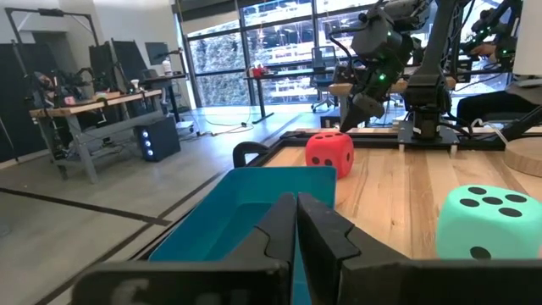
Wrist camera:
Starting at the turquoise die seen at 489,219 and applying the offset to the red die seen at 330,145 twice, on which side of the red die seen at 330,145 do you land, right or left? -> left
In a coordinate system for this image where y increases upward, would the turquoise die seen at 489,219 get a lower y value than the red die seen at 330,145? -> yes
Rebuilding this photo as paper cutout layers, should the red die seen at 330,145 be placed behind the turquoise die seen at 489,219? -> yes
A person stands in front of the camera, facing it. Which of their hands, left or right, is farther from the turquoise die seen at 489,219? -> right
